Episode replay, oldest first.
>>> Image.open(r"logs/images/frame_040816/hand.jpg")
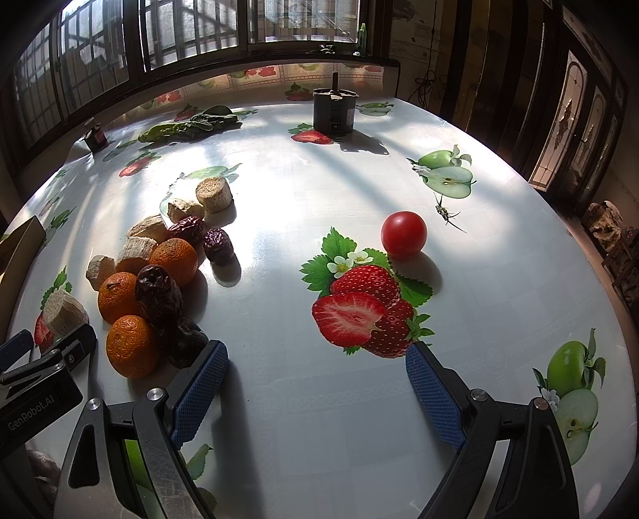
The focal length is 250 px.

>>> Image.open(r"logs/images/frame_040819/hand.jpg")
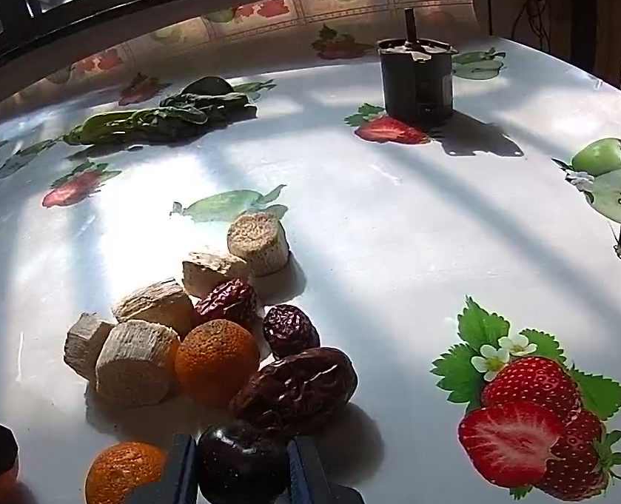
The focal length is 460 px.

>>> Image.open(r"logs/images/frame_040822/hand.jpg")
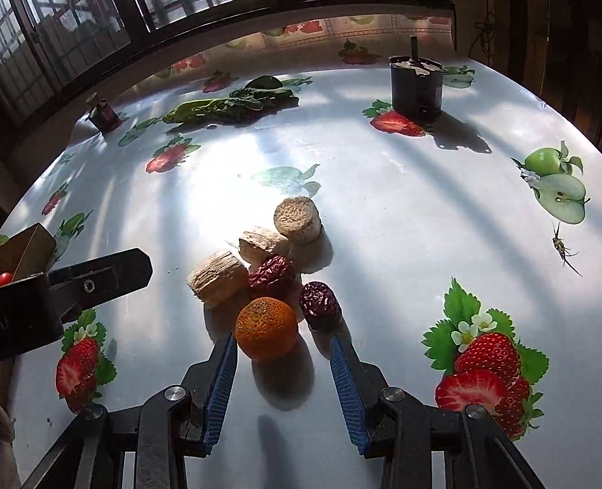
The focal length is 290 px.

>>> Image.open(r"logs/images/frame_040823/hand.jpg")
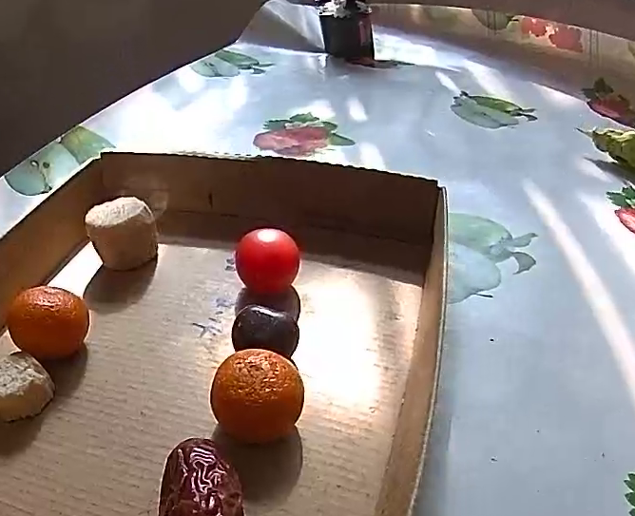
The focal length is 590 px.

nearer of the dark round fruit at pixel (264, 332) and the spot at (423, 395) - The spot at (423, 395)
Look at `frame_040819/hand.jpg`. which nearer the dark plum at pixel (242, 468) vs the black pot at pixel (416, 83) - The dark plum
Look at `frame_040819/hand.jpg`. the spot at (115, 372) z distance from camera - 6.0 inches
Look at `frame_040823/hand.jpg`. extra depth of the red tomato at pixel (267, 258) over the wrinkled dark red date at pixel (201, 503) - 4.2 inches
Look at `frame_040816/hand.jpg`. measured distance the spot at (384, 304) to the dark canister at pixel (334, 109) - 10.3 inches
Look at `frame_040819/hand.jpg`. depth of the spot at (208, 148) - 13.9 inches
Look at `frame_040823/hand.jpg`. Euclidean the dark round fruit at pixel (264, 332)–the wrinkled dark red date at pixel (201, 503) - 3.2 inches
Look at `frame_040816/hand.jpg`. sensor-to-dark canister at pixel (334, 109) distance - 10.3 inches
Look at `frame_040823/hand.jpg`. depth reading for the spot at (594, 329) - 10.4 inches
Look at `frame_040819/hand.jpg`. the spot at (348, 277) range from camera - 8.2 inches
